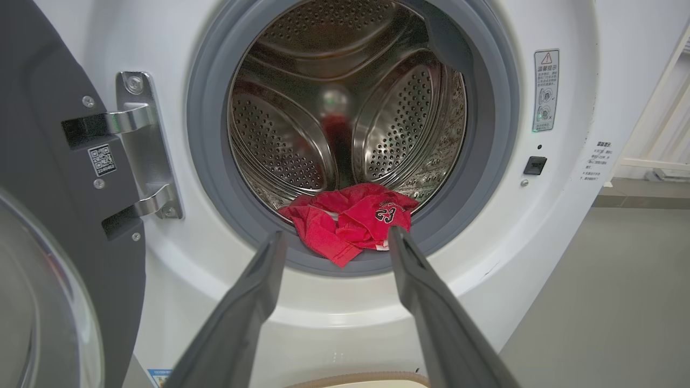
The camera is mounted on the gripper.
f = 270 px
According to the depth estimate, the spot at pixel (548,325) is 25 inches from the camera.
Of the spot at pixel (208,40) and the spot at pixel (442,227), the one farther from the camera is the spot at pixel (442,227).
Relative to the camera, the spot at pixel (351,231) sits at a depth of 14 inches.
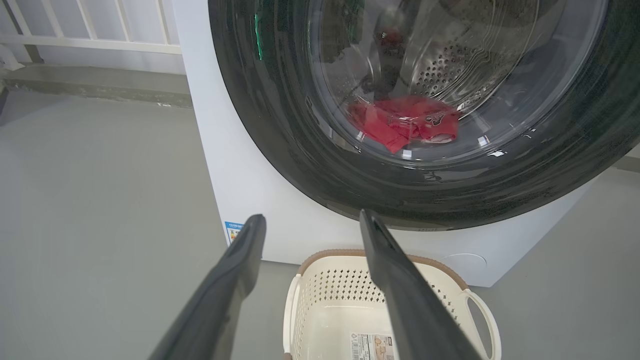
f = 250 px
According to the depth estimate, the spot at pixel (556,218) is 15 inches from the camera.
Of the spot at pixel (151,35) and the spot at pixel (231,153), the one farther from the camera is the spot at pixel (151,35).
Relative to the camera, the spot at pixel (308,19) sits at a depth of 10 inches.
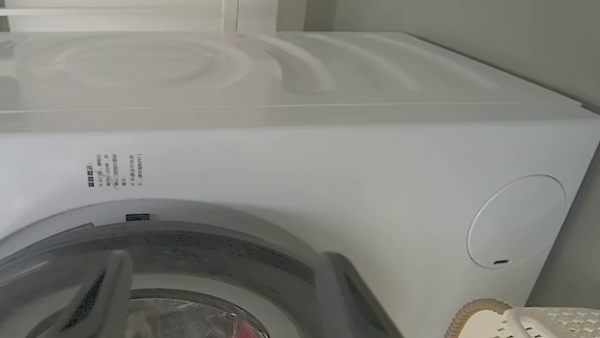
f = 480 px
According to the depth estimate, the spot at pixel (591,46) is 20 inches from the camera.
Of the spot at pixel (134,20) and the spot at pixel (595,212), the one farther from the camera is the spot at pixel (134,20).
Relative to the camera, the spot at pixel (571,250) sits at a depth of 22 inches.
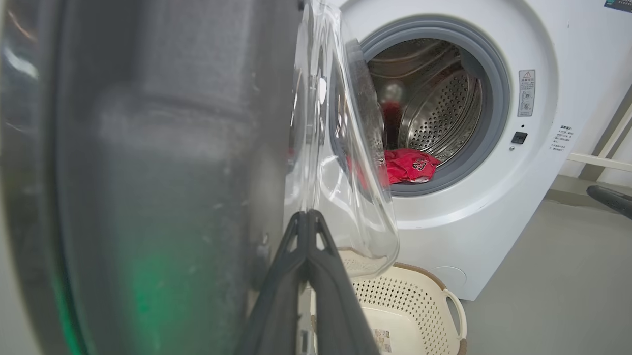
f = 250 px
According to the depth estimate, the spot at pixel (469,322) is 24 inches from the camera.
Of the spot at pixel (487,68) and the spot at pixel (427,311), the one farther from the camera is the spot at pixel (427,311).
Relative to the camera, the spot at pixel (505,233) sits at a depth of 21 inches.
